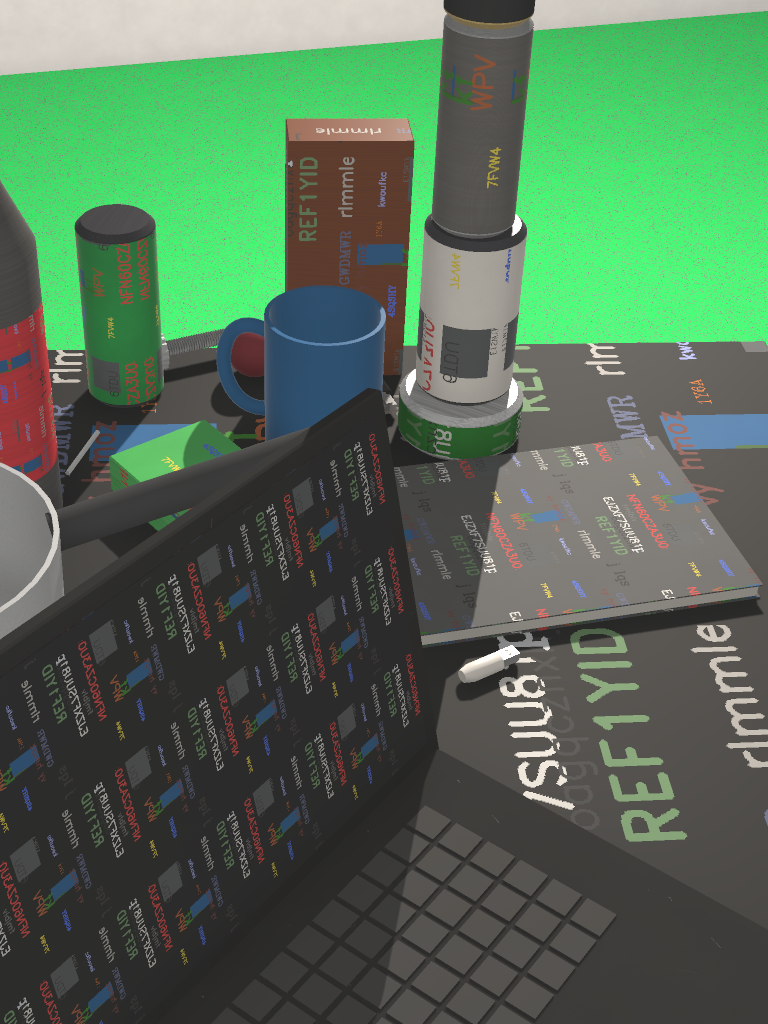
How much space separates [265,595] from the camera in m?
0.685

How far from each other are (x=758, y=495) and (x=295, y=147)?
384 mm

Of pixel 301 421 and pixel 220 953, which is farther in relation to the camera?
pixel 301 421

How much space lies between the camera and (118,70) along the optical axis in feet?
13.210

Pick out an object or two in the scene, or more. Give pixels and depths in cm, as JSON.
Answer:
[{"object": "can", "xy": [469, 313], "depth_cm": 100.2}]

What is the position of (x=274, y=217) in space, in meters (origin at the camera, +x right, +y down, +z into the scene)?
(-0.238, -0.639, 3.386)

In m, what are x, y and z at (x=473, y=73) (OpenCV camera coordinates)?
(0.052, -0.256, 0.913)

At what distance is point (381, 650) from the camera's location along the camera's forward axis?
2.508 ft

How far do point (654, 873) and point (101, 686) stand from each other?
303mm

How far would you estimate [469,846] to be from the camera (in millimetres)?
769

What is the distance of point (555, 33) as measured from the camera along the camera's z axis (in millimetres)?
4374

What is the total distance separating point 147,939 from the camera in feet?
2.184

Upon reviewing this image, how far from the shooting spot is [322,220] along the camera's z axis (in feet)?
3.485

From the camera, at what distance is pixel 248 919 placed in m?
0.721

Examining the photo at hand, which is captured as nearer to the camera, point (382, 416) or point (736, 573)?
point (382, 416)

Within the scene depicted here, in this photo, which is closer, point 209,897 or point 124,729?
point 124,729

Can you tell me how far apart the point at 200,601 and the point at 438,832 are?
0.202m

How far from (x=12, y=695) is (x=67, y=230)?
2.849 meters
